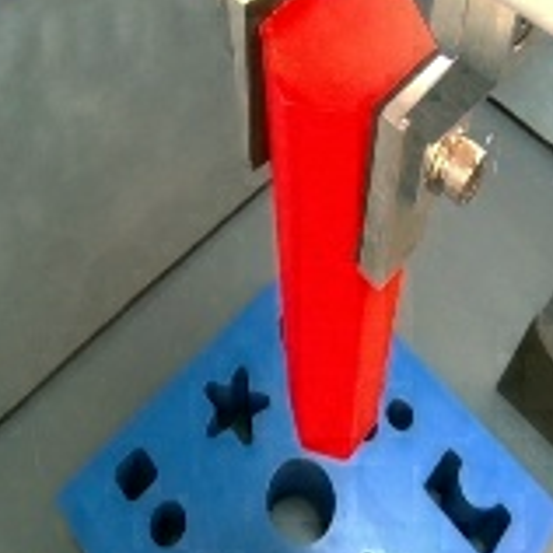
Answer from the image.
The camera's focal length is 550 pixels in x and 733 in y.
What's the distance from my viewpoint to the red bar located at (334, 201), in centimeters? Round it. ~14 cm
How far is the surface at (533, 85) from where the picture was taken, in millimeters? ~633 mm
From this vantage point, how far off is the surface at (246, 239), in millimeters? ~509 mm
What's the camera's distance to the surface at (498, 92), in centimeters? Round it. ~62 cm
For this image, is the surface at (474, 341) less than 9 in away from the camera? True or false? false
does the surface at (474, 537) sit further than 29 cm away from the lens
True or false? true
